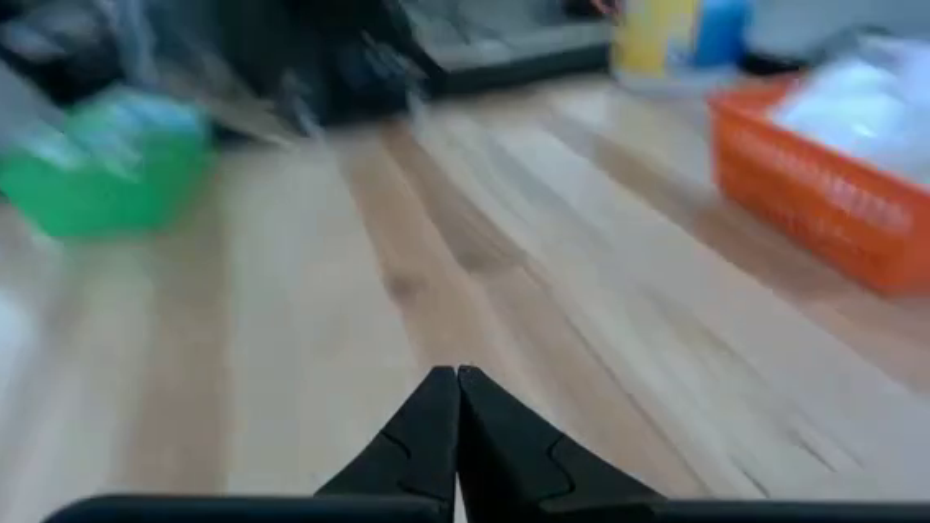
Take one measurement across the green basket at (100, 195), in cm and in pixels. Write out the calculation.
True size ≈ 13.4 cm
Opposite edges: (26, 215), (203, 125)
Size in the image = sqrt((203 - 26)^2 + (215 - 125)^2) = 199 px
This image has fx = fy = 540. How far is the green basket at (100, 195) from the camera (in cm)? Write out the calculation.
Depth = focal length * true size / size in the image = 540 * 13.4 / 199 = 36.4 cm
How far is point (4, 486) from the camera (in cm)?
21.3
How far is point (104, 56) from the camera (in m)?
0.21
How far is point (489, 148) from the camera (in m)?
0.43
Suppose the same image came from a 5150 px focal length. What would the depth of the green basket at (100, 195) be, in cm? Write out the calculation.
Depth = focal length * true size / size in the image = 5150 * 13.4 / 199 = 346.8 cm
